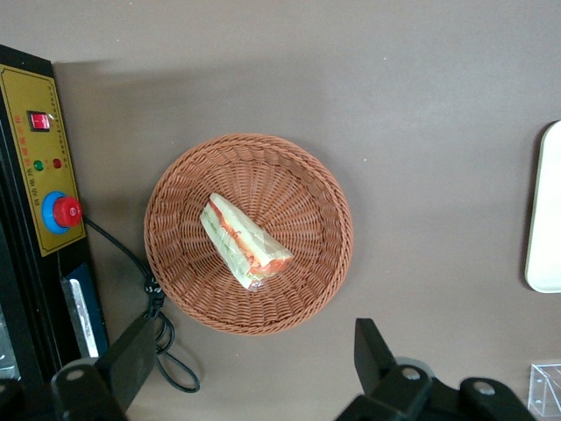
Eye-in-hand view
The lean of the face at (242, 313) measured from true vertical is 34 deg.
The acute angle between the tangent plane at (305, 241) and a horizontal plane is 3 deg.
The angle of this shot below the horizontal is 78 deg.
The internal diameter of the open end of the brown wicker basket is 27.1 centimeters.
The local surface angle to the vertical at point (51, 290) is 4 deg.
